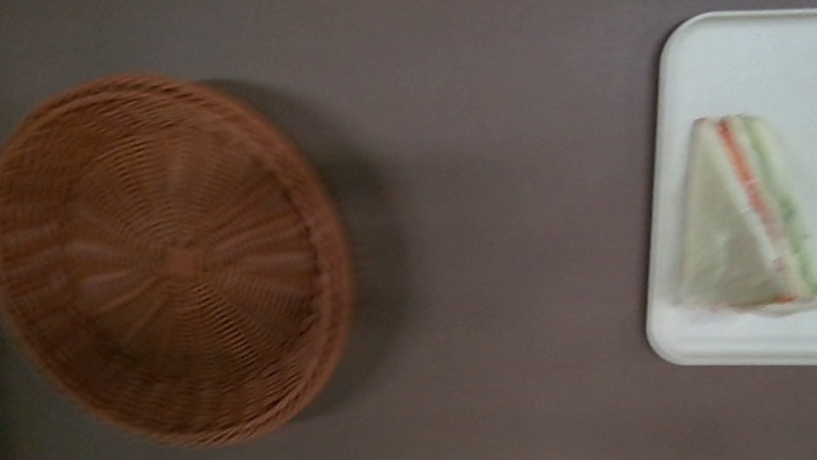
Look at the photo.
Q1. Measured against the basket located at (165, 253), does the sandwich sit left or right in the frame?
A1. right

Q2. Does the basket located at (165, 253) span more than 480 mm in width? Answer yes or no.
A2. No

